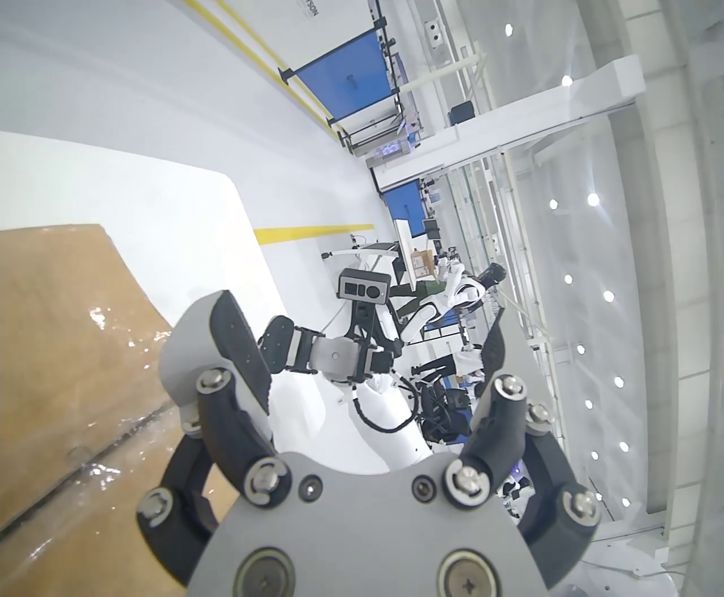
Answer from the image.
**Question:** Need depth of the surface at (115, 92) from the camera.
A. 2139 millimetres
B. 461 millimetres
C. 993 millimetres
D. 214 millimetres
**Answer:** C

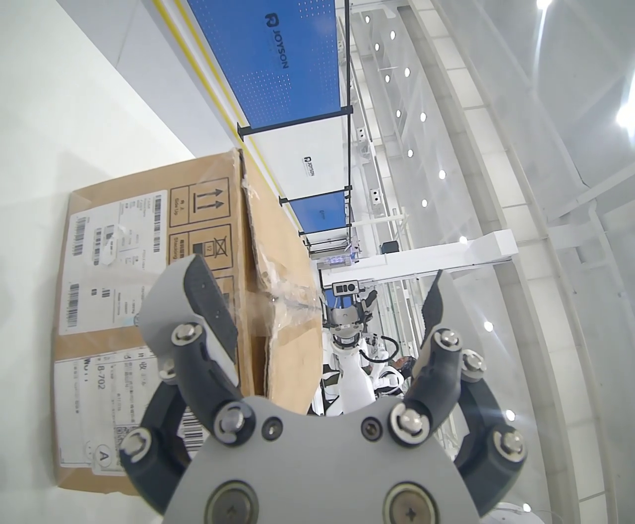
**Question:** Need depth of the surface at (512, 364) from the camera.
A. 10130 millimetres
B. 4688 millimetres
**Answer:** B

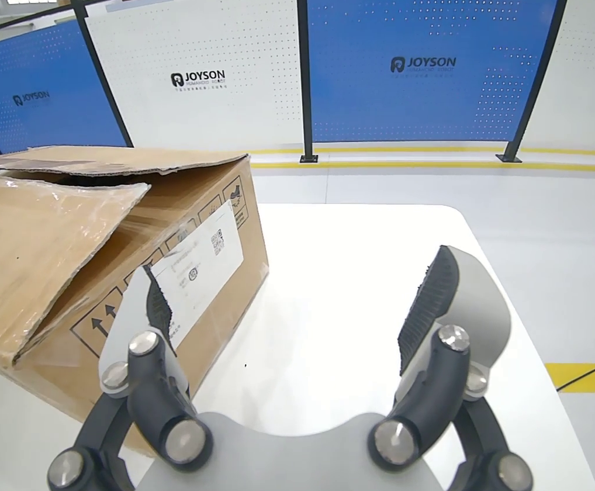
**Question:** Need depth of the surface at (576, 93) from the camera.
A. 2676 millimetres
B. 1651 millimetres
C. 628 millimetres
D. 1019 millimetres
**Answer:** B

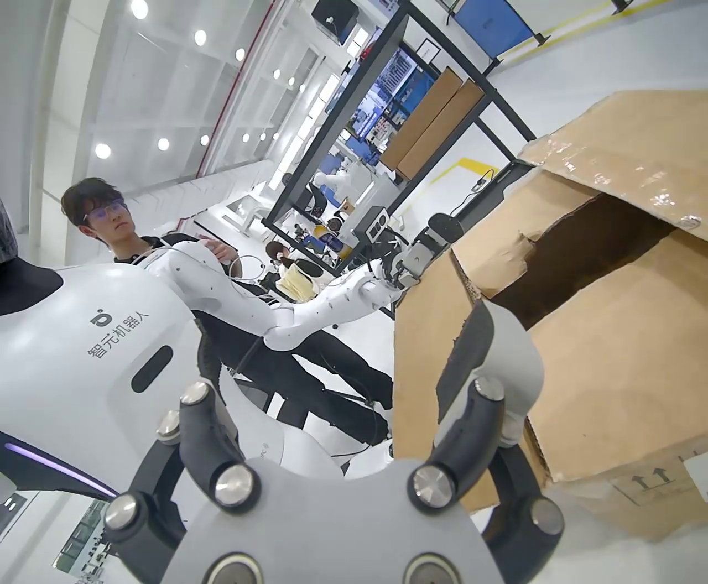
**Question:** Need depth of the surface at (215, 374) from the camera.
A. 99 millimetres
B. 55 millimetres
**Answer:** A

